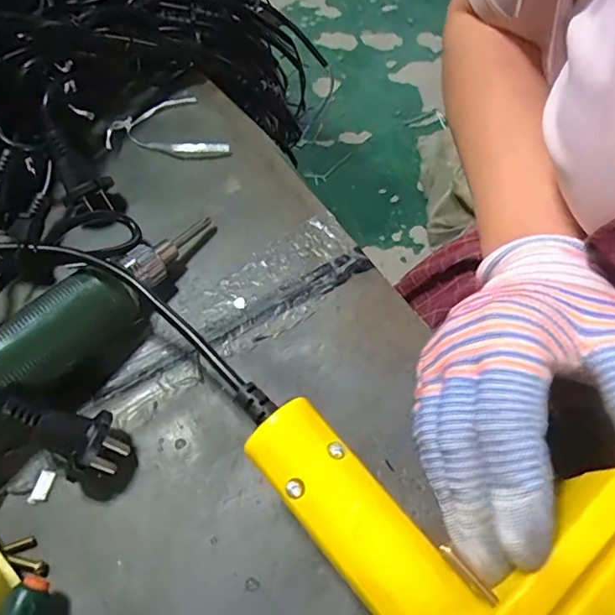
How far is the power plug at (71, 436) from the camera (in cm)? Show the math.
Edge pixels: (9, 402), (133, 452)
Physical size ≈ 6.1 cm
Apparent size = √((133 - 9)² + (452 - 402)²) = 134 px
Focal length ≈ 520 px
Depth = focal length · physical size / apparent size = 520 · 6.1 / 134 = 23.7 cm
